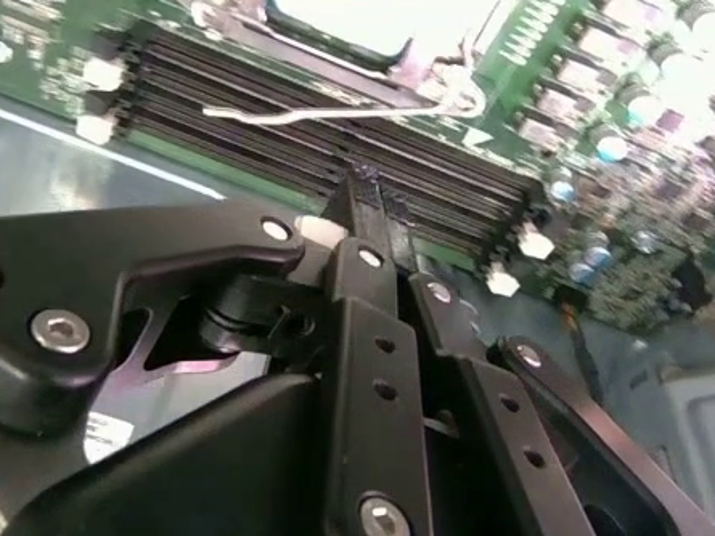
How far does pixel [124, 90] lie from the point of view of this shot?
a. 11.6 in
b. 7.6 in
b
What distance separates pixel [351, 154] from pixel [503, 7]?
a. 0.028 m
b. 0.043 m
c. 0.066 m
c
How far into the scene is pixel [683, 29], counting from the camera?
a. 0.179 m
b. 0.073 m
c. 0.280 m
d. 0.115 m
a
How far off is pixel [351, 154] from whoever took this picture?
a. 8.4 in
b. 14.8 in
a
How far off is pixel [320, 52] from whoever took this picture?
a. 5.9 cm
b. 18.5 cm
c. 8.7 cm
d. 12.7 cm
b
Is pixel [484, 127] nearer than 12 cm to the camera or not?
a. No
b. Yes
a
